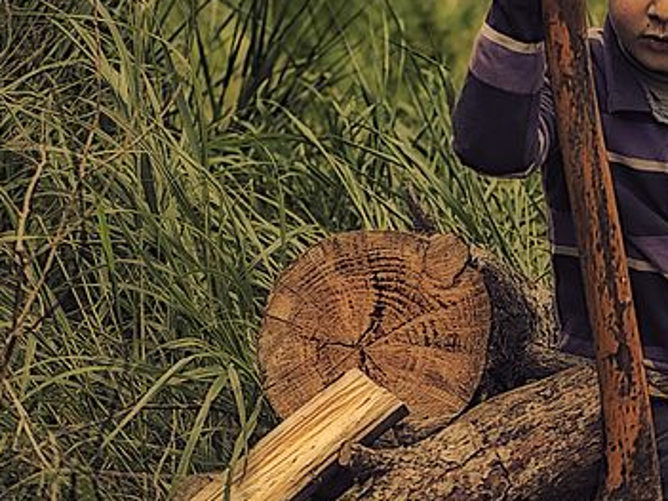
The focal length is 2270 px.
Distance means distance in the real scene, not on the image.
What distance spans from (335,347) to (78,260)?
0.61 m

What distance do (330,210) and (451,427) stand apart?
3.45ft

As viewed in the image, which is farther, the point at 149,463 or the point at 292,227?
the point at 292,227

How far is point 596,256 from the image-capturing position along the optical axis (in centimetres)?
344

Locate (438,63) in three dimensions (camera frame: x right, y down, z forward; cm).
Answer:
(22, -39, 478)

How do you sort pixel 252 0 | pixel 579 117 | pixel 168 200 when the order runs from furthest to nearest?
pixel 252 0
pixel 168 200
pixel 579 117

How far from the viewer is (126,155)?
13.1 ft

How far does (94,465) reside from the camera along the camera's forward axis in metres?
3.62

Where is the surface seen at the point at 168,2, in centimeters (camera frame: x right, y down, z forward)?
(-34, -52, 477)

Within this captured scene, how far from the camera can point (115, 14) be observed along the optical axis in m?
4.39

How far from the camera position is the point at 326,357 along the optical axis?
11.9ft

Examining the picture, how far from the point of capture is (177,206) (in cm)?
410

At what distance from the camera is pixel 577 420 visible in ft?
11.5

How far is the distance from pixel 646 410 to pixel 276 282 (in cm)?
62

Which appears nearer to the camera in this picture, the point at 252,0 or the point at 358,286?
the point at 358,286

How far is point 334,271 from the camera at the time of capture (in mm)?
3616

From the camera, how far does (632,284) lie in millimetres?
3653

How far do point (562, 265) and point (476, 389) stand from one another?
0.26 metres

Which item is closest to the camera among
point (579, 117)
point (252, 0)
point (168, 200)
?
point (579, 117)

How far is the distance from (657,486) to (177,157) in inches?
46.3

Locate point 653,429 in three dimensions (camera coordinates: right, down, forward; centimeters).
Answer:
(50, 28, 353)

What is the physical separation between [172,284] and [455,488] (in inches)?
31.8
